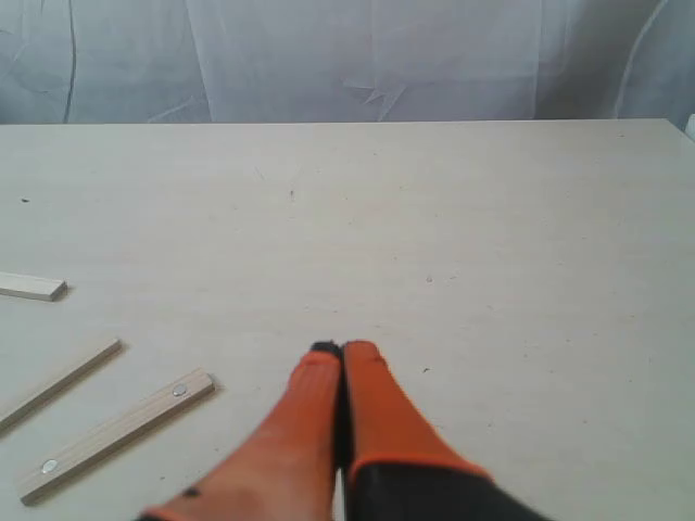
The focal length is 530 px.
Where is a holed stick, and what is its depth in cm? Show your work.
Location: (117, 435)
Edges: (107, 423), (121, 446)
Span in pixels = √((121 − 107)² + (446 − 423)²) = 27 px
Actual span ≈ 1.6 cm
Distance from the camera = focal length × actual span ÷ span in pixels = 530 × 1.6 ÷ 27 = 31.4 cm
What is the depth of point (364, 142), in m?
0.639
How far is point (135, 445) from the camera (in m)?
0.305
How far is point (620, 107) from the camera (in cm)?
76.9
